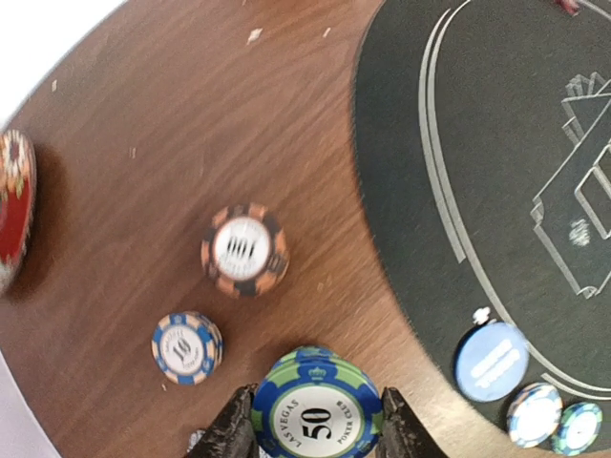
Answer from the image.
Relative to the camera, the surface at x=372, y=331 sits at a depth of 17.5 centimetres.
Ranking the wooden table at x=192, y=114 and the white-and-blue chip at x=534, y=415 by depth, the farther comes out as the wooden table.
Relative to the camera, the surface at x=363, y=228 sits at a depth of 18.3 centimetres.
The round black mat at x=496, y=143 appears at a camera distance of 18.3 centimetres.
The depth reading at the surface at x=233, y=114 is 20.0 centimetres.
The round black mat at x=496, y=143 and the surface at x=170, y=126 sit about 22.4 centimetres from each other.
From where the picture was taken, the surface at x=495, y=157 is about 18.2 centimetres away.
